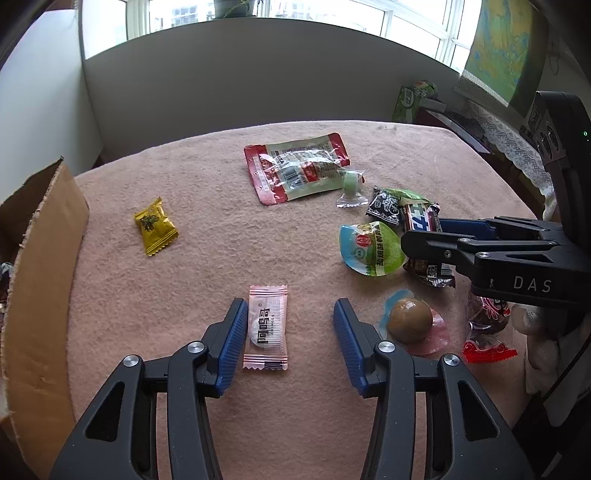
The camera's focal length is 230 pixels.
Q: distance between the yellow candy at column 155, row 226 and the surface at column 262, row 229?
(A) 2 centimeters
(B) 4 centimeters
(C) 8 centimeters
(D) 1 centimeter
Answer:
C
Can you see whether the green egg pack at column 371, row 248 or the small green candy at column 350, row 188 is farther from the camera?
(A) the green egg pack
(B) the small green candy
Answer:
B
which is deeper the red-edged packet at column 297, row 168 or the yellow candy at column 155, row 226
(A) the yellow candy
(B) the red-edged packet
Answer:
B
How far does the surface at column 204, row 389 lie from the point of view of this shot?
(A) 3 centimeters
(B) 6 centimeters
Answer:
B
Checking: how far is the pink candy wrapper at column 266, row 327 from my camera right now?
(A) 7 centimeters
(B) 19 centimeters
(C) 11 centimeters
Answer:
C
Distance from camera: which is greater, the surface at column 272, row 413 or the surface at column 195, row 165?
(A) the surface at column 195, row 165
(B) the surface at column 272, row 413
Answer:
A
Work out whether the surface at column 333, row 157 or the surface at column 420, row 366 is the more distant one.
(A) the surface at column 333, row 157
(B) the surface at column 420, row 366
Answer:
A
